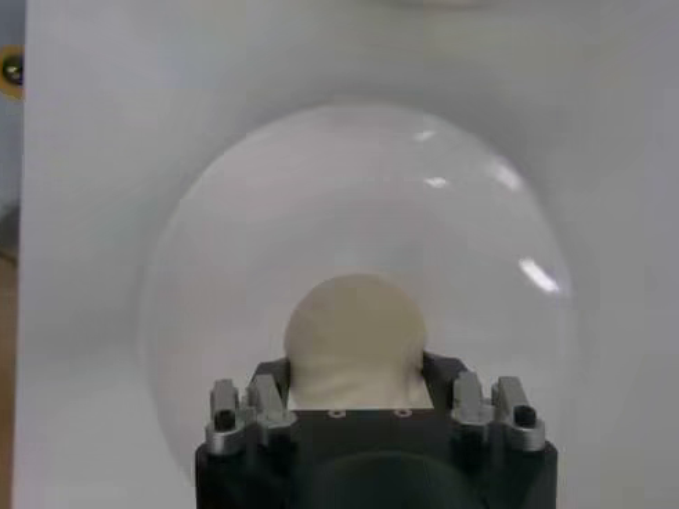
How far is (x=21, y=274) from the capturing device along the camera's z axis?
289 millimetres

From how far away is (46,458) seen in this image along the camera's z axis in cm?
28.9

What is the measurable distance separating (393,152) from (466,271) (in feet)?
0.35

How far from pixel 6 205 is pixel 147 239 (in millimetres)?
640

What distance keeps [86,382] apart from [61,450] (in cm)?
4.6

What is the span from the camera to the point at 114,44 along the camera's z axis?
0.30 metres

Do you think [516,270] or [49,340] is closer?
[49,340]

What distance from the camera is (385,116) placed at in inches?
12.48

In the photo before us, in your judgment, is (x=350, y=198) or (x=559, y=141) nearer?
(x=350, y=198)

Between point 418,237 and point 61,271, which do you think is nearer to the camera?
point 61,271

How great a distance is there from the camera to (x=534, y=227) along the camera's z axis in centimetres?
34.3

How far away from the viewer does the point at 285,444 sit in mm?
147

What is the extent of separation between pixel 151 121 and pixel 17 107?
0.61 m

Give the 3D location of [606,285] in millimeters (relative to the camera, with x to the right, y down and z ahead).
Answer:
(227, 26, 385)

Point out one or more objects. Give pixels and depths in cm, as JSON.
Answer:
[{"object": "white plate", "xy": [239, 249], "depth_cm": 31.1}]

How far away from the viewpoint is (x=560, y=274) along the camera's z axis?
0.35m

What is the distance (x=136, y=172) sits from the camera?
30.5cm

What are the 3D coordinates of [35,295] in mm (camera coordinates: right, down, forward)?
(-196, 26, 290)
